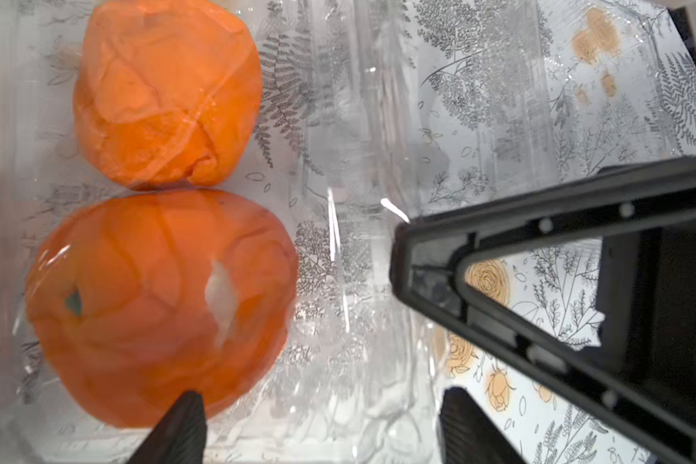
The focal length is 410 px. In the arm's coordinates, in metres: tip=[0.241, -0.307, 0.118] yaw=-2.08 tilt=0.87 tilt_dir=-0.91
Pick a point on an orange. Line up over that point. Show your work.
Orange: at (168, 94)
Where the gripper would land: (224, 362)
Gap right in the image ≈ -0.038 m
Gap up in the image ≈ 0.081 m
Image right, in the arm's axes = (cos(yaw), sin(yaw)) = (cos(-2.08), sin(-2.08)) = (-0.487, -0.873)
Image up, in the arm's axes = (-sin(yaw), cos(yaw)) = (0.873, -0.487)
Move = gap right × image right + gap up × image up = -0.038 × (-0.487, -0.873) + 0.081 × (0.873, -0.487) = (0.089, -0.006) m
Target = tip + move = (0.241, -0.307) + (0.089, -0.006) = (0.330, -0.313) m
Length of the move = √(0.089² + (-0.006)²) = 0.089 m
Lined up already (within 0.02 m)? 0.089 ≥ 0.02, so no
